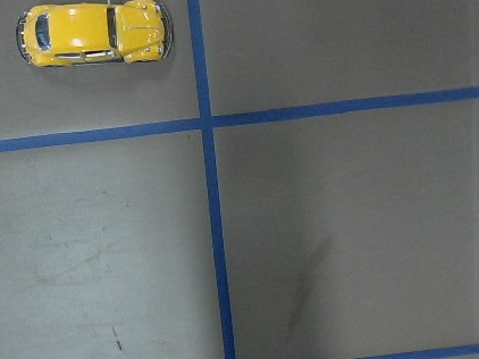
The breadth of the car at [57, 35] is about 0.045 meters.
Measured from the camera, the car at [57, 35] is 0.419 meters away.
